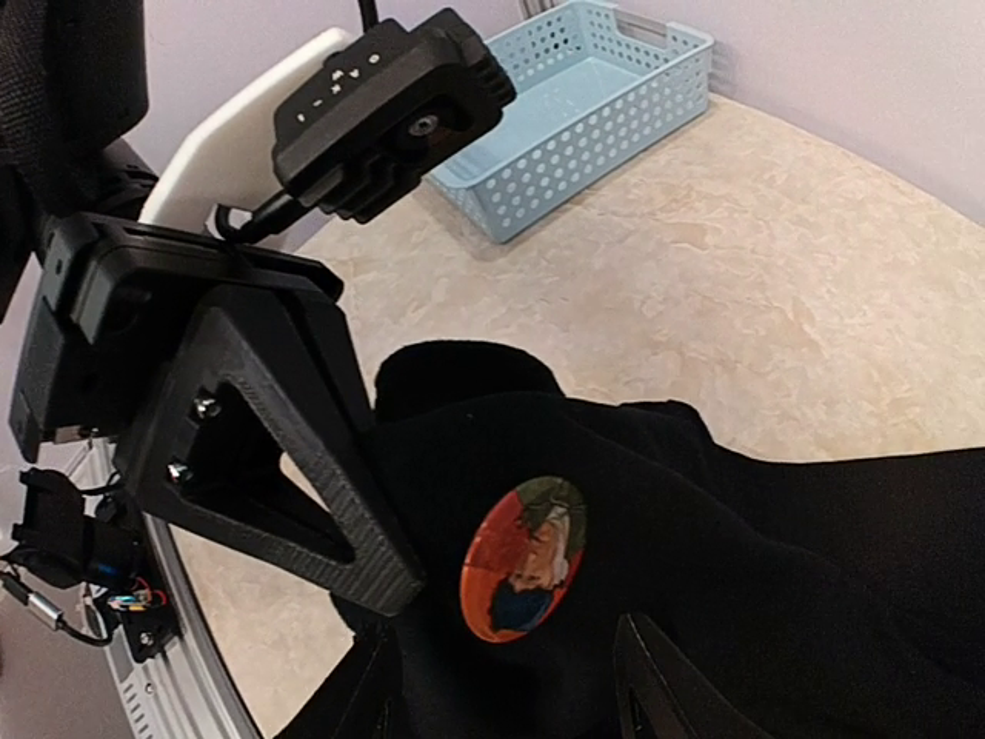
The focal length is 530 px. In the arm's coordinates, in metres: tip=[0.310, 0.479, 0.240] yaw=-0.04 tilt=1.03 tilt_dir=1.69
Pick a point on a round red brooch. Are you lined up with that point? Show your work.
Round red brooch: at (527, 558)
Going straight down, the gripper lands at: (529, 645)
Error right in the picture ≈ 0.003 m
Error up in the picture ≈ 0.019 m
Picture right, in the arm's axes = (cos(yaw), sin(yaw)) = (cos(-0.04), sin(-0.04)) = (0.999, -0.040)
Picture up, in the arm's axes = (-sin(yaw), cos(yaw)) = (0.040, 0.999)
Move = error right · picture right + error up · picture up = 0.003 · (0.999, -0.040) + 0.019 · (0.040, 0.999) = (0.004, 0.019) m
New position = tip + move = (0.310, 0.479) + (0.004, 0.019) = (0.314, 0.498) m
Distance to move = √(0.004² + 0.019²) = 0.019 m
Lined up (within 0.02 m)? 0.019 < 0.02, so yes
